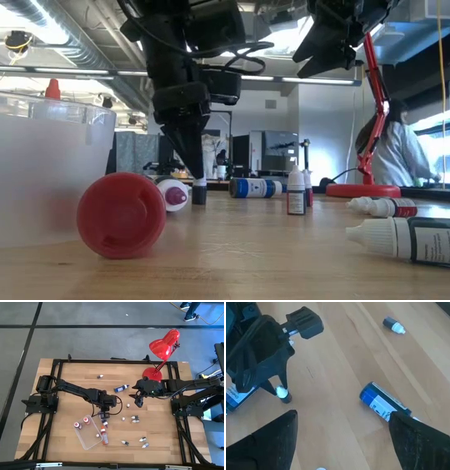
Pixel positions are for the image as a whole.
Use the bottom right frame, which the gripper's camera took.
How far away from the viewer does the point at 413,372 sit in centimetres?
36.2

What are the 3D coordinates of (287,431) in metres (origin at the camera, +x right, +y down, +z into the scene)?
(-0.022, 0.020, 0.086)

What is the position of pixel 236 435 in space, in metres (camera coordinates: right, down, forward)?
(-0.165, 0.080, 0.308)

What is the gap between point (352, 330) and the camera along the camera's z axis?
1.364ft

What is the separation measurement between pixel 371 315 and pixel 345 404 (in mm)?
218

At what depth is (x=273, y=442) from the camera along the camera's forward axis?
7.2 centimetres

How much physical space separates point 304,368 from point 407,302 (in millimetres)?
277

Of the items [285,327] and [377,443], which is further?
[377,443]

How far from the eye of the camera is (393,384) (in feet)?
1.15

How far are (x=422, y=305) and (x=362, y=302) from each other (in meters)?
0.13

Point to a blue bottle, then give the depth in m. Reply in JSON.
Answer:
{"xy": [381, 404], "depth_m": 0.298}

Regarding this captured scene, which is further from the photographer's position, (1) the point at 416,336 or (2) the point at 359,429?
(1) the point at 416,336

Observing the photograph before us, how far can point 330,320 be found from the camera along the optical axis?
1.421 ft

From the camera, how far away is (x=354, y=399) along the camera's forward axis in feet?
1.10

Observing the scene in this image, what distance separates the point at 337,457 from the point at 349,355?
0.620 ft

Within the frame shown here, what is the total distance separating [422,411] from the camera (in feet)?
1.06

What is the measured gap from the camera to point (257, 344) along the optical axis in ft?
0.62

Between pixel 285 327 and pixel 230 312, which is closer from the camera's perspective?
pixel 230 312
